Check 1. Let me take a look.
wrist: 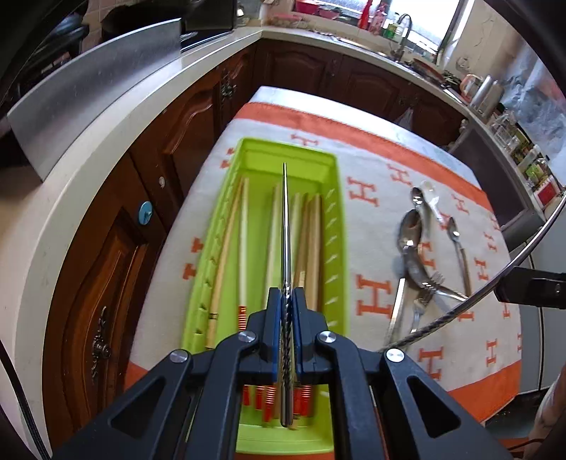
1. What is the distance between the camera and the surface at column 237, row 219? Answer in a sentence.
It's about 0.229 meters away.
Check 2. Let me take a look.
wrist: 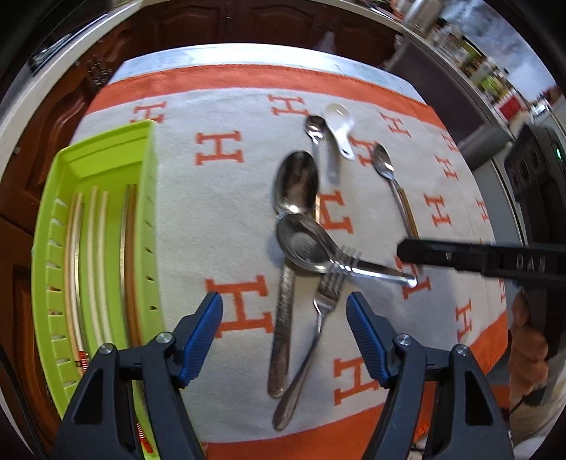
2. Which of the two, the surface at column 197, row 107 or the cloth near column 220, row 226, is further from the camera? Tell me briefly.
The surface at column 197, row 107.
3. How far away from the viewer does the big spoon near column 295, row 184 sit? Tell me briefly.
0.178 meters, roughly.
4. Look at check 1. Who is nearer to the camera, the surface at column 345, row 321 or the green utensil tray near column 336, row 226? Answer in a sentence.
The nearer one is the surface at column 345, row 321.
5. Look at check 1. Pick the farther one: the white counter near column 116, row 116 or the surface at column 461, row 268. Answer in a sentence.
I'd go with the surface at column 461, row 268.
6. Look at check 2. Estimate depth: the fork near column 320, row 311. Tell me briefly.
Roughly 0.167 meters from the viewpoint.
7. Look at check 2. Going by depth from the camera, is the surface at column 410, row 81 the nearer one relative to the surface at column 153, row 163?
No
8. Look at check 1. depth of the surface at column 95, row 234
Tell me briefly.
About 0.179 meters.
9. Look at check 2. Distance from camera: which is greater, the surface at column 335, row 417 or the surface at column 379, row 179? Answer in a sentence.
The surface at column 379, row 179 is farther.
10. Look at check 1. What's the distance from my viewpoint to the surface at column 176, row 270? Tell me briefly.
Depth: 0.194 meters.
